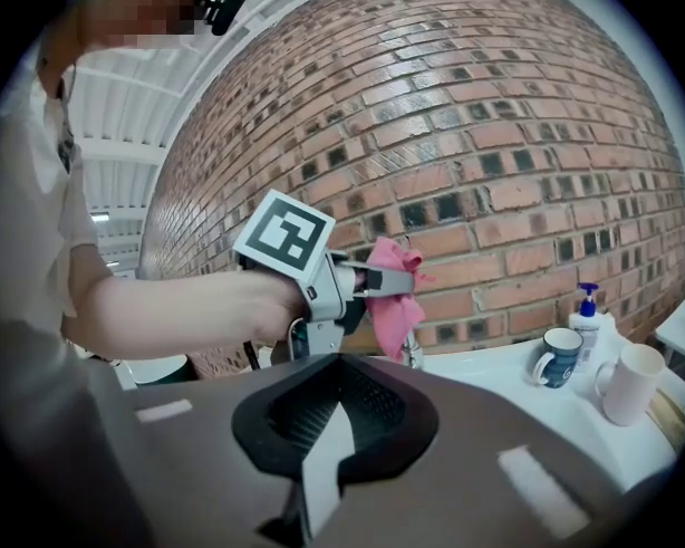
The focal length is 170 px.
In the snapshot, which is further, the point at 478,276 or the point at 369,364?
the point at 478,276

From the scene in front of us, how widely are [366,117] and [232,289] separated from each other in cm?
42.3

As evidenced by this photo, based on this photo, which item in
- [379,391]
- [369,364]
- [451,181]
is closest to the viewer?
[379,391]

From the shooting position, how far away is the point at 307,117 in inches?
13.61

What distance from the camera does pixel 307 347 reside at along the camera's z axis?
137mm

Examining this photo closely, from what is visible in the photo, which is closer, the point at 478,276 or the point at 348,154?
the point at 478,276

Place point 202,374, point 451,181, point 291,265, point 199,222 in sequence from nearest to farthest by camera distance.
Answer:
point 291,265, point 451,181, point 199,222, point 202,374

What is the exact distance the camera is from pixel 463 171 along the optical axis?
0.793 ft

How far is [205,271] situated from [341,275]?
2.769ft

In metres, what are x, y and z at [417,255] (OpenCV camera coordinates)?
(0.086, -0.022, 0.183)

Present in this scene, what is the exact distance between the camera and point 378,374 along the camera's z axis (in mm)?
77

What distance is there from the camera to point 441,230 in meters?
0.28

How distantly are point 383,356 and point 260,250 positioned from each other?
360 mm

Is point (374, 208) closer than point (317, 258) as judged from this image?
No

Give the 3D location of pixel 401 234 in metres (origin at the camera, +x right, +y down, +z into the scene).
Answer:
(0.114, -0.076, 0.313)

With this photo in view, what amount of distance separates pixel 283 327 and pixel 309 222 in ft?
0.30

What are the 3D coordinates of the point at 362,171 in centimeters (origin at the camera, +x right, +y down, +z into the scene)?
(4.1, -21.6, 32.1)

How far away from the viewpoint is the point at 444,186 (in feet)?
0.86

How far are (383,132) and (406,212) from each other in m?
0.18

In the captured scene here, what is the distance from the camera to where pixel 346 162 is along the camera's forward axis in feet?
1.08

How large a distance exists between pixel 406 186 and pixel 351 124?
7.88 inches

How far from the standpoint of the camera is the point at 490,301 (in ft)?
0.85

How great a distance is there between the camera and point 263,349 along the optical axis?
0.54 meters
